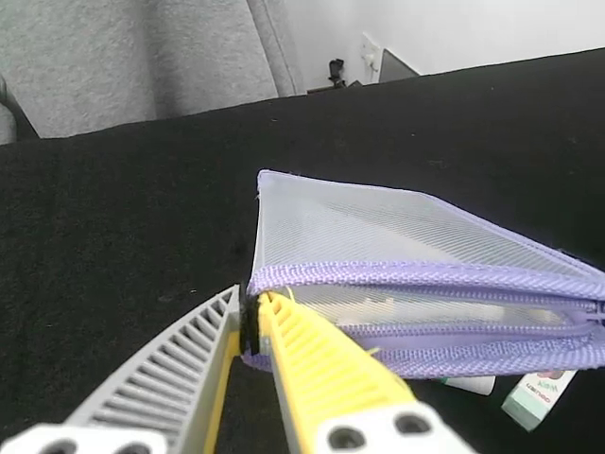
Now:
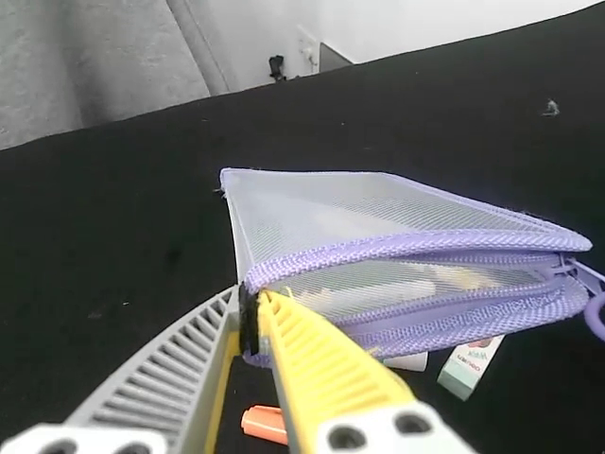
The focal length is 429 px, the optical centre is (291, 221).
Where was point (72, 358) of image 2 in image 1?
[142, 338]
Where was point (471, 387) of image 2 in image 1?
[539, 418]
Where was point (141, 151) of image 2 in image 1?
[215, 146]
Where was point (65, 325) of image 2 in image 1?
[137, 305]
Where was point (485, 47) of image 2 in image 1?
[570, 68]
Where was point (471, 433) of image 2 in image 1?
out of view
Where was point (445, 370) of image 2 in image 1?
[512, 397]
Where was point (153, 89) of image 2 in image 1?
[224, 86]
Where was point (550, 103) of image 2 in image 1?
out of view
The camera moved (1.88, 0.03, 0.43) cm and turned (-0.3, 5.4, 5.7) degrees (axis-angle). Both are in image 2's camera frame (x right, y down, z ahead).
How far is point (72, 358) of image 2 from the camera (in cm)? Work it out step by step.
In image 1: (142, 338)
Lens distortion: small
With the camera's turn undone = (142, 338) rotated by (0.3, -5.4, -5.7) degrees = (108, 357)
Parallax in x = 108 − 72 = 36 px
Pixels from centre = 108 − 291 = -183 px
Depth = (focal length × move right − pixels from centre × move ahead) / parallax = (429 × 1.88 − (-183) × 0.43) / 36 = (806.52 − (-78.69)) / 36 = 885.21 / 36 = 24.6 cm
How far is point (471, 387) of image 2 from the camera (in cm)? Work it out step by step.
In image 1: (539, 418)
Lens distortion: small
With the camera's turn undone = (539, 418) rotated by (0.3, -5.4, -5.7) degrees = (504, 383)
Parallax in x = 504 − 471 = 33 px
Pixels from centre = 504 − 291 = 213 px
Depth = (focal length × move right − pixels from centre × move ahead) / parallax = (429 × 1.88 − 213 × 0.43) / 33 = (806.52 − 91.59) / 33 = 714.93 / 33 = 21.7 cm
